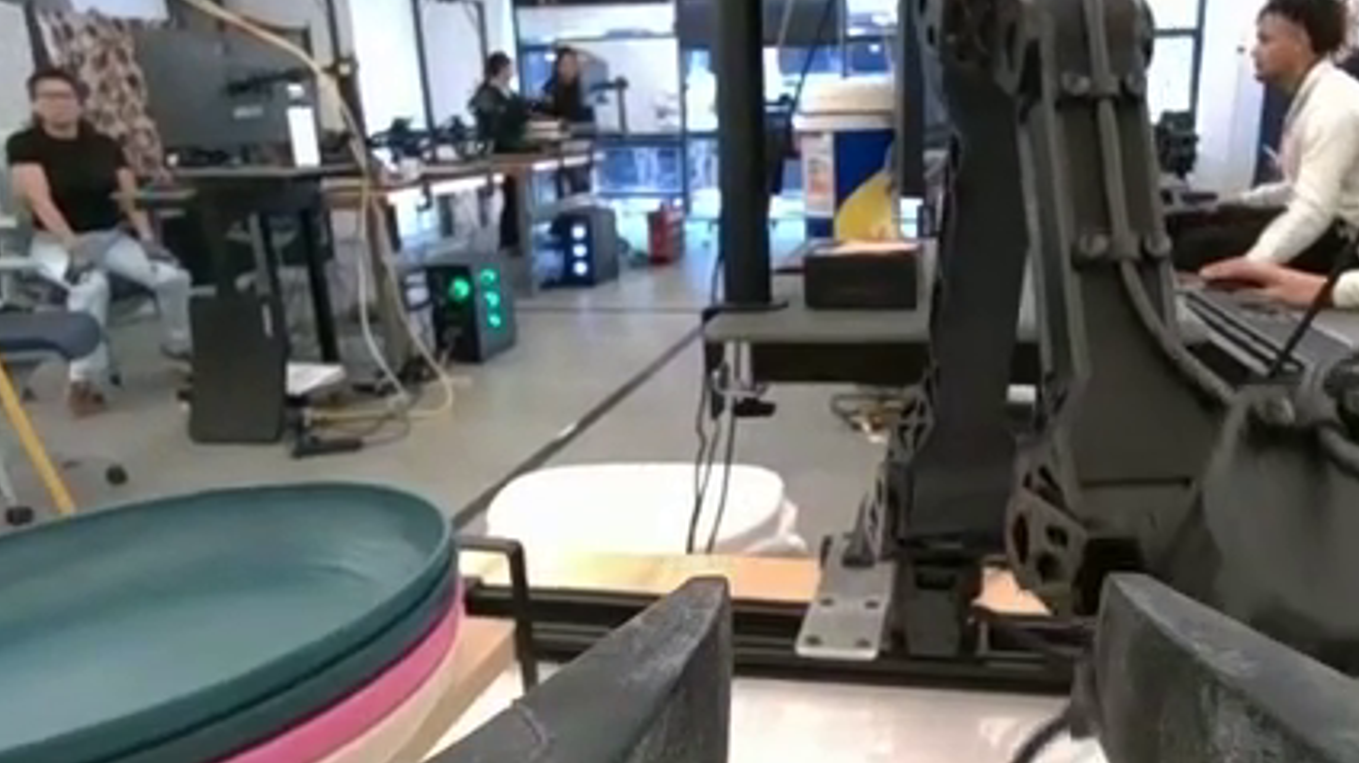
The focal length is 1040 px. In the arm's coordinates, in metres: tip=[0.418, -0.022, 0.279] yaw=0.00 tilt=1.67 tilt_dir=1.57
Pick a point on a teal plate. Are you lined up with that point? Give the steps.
Teal plate: at (62, 642)
Going straight down, the gripper lands: below the image
Gap right in the image ≈ -0.260 m
Gap up in the image ≈ 0.208 m
Image right, in the arm's axes = (cos(yaw), sin(yaw)) = (cos(0.00), sin(0.00)) = (1.000, 0.000)
Image up, in the arm's axes = (-sin(yaw), cos(yaw)) = (0.000, 1.000)
Move = gap right × image right + gap up × image up = -0.260 × (1.000, 0.000) + 0.208 × (0.000, 1.000) = (-0.260, 0.208) m
New position = tip + move = (0.418, -0.022) + (-0.260, 0.208) = (0.158, 0.186) m
Length of the move = √((-0.260)² + 0.208²) = 0.333 m
Lined up (within 0.02 m)? 0.333 ≥ 0.02, so no
